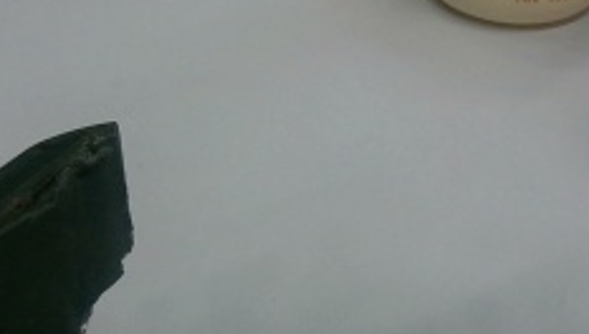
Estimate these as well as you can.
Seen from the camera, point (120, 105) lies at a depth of 25.2cm.
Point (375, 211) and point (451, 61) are 9.9cm apart.
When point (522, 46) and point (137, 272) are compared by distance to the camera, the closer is point (137, 272).
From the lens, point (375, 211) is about 19.9cm away.
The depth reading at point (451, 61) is 25.7cm.
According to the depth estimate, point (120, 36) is 29.1cm from the camera.
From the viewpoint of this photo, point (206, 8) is 30.5cm away.
